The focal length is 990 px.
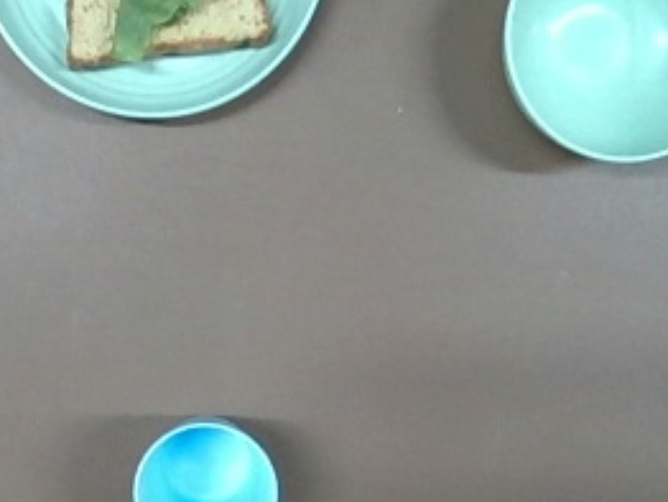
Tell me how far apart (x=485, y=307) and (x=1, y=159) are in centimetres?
30.3

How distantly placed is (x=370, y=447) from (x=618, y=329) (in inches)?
6.56

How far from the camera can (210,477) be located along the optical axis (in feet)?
1.91

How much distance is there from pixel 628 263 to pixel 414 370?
0.14 m

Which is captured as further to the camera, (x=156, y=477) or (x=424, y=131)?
(x=424, y=131)

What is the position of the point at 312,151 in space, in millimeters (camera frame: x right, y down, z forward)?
(-14, -57, 601)

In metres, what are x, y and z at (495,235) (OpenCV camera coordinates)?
(0.096, -0.007, 0.615)

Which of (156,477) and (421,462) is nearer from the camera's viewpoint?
(156,477)

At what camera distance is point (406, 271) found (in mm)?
609

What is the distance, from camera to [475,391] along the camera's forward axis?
614 millimetres

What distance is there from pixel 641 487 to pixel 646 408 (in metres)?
0.05

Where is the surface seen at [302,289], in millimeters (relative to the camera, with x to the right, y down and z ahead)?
(-20, 24, 601)

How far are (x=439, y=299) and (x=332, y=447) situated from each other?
0.364 ft

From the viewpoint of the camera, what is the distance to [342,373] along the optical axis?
60.4cm

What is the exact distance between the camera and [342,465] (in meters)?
0.60

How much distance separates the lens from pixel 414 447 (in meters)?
0.61

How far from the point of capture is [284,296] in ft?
1.97

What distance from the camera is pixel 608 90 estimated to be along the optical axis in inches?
23.94

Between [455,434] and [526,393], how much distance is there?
0.164 feet

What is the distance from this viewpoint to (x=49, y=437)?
1.909 ft
